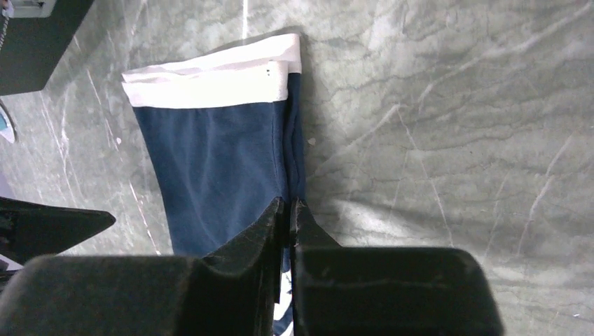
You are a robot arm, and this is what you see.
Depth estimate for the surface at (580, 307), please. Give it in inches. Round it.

It's about 4in away.

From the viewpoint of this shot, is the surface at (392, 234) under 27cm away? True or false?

true

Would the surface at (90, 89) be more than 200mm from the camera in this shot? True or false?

true

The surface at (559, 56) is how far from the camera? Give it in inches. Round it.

Roughly 4in.

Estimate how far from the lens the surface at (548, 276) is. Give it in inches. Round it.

Its depth is about 5in.

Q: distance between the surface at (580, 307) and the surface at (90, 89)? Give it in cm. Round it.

The distance is about 35cm.

